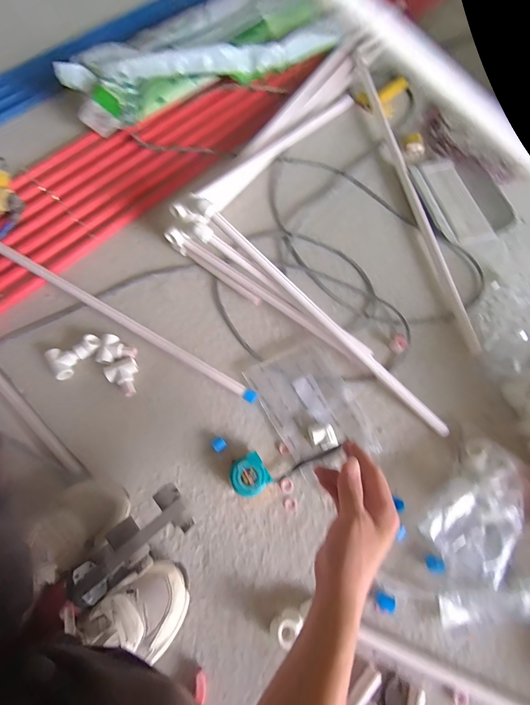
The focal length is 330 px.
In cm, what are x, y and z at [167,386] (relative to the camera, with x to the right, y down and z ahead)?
(-18.5, 6.4, 62.7)

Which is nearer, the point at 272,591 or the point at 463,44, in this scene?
the point at 272,591

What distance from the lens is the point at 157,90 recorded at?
823 millimetres

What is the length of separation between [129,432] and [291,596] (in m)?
0.382

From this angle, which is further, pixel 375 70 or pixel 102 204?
pixel 375 70

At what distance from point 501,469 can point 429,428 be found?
120 millimetres

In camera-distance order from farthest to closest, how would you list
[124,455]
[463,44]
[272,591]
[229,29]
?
[463,44] > [229,29] > [124,455] > [272,591]

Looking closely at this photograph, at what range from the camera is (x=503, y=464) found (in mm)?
558

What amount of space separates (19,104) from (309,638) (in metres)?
1.275

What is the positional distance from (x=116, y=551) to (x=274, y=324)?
0.458 m

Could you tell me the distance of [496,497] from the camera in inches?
20.69

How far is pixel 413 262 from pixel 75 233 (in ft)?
2.440

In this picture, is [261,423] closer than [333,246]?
Yes

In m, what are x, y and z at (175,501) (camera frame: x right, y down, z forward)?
(-0.126, 0.210, 0.466)

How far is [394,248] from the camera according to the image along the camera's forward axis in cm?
75.7

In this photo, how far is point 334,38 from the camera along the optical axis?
92.9cm

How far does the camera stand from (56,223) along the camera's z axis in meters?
0.726

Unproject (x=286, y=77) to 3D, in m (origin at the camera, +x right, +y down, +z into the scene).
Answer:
(0.058, -0.741, 0.911)

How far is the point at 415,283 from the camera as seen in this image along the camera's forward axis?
0.727m

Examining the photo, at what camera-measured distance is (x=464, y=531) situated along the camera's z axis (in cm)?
50.5

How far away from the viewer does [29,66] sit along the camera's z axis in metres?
0.872

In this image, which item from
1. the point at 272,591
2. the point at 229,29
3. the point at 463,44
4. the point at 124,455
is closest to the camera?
the point at 272,591

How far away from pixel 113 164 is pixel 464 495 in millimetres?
987
